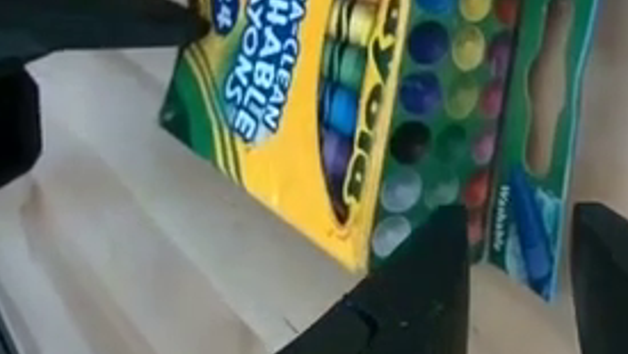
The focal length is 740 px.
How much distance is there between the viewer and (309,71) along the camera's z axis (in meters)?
0.141

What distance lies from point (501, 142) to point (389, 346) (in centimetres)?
6.6

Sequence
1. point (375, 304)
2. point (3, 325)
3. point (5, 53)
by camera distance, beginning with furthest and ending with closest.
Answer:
point (3, 325), point (5, 53), point (375, 304)

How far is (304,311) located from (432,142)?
8.5 centimetres

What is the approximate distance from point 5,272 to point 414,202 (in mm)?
368

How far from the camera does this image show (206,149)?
0.183 m

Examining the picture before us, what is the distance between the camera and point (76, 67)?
33.1 cm

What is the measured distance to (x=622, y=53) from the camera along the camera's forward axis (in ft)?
0.360

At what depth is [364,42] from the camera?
0.124 meters

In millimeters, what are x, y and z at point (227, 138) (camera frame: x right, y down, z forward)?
(-18, -9, 173)

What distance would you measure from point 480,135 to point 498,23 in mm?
19

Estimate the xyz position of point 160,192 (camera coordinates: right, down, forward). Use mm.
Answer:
(-49, 5, 264)

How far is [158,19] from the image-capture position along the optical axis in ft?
0.613

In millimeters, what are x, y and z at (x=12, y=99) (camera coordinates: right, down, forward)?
(-94, -26, 259)

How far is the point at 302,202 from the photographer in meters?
0.142

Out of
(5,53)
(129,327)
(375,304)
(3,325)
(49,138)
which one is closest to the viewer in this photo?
(375,304)

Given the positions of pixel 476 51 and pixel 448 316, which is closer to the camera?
pixel 448 316

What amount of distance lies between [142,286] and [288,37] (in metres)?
0.157

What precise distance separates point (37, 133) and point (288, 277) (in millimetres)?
118

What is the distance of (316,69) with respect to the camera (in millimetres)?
139

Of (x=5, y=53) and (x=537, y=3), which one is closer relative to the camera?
(x=537, y=3)

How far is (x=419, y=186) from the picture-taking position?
122 mm

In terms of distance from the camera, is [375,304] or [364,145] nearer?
[375,304]
